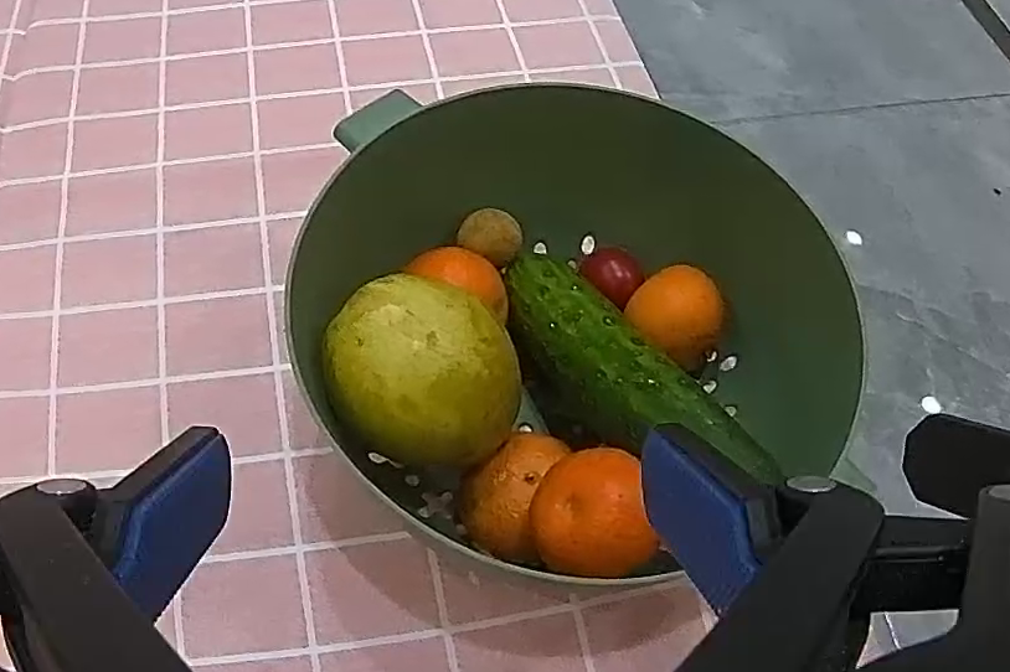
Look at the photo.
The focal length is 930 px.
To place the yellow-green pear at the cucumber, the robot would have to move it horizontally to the right in the image.
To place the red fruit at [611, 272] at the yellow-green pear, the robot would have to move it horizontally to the left in the image.
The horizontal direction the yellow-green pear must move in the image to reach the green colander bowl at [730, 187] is right.
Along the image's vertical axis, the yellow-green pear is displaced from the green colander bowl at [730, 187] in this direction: down.
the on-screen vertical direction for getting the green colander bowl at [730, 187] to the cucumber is down
